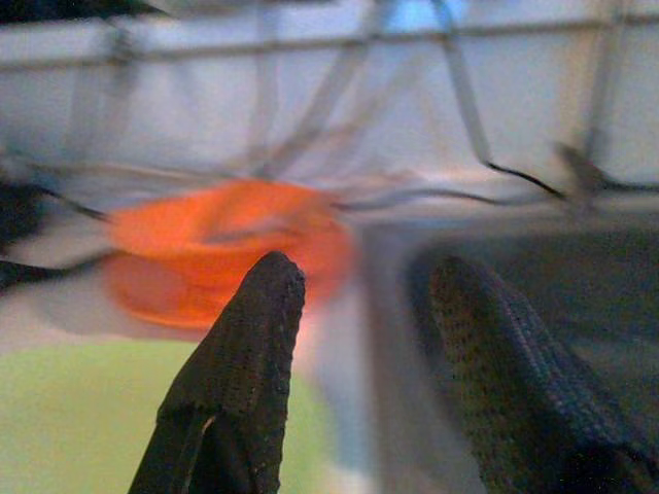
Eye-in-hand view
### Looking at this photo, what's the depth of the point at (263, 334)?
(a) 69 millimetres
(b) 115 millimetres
(a) 69 millimetres

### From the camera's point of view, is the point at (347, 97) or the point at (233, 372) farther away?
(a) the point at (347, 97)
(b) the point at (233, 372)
(a) the point at (347, 97)

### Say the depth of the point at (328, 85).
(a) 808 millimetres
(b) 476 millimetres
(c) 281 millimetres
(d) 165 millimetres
(b) 476 millimetres

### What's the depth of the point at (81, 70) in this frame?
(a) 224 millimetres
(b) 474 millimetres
(b) 474 millimetres

